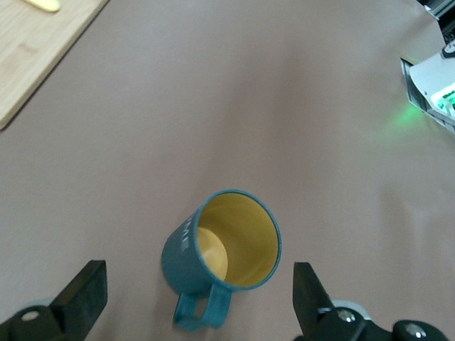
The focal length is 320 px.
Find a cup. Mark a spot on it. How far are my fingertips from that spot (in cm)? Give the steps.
Where the fingertips would meet: at (200, 268), depth ≈ 16.4 cm
Cup: at (223, 255), depth ≈ 33.8 cm
Forward = object depth - fingertip depth = 33.8 - 16.4 = 17.4 cm
Right of the fingertips ≈ 1.3 cm
Down from the fingertips ≈ 5.2 cm
Total distance = √(forward² + right² + down²) = √(17.4² + 1.3² + 5.2²) = 18.2 cm
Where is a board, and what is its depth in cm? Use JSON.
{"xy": [14, 55], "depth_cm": 33.2}
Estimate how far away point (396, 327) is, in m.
0.098
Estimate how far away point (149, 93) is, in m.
0.412
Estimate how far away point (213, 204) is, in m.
0.292
